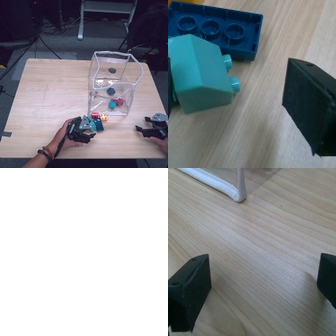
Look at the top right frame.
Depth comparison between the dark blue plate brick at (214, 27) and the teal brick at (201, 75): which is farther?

The dark blue plate brick

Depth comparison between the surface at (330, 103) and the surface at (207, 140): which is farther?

The surface at (207, 140)

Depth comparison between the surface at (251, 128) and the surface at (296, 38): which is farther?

The surface at (296, 38)

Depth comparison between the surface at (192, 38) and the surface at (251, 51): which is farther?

The surface at (251, 51)

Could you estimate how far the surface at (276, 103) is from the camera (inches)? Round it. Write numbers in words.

Five inches

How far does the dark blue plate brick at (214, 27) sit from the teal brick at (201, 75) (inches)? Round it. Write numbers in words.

Two inches

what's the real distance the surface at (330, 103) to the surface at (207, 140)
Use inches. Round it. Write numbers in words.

Three inches

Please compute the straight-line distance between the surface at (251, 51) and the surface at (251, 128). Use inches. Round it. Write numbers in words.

Two inches

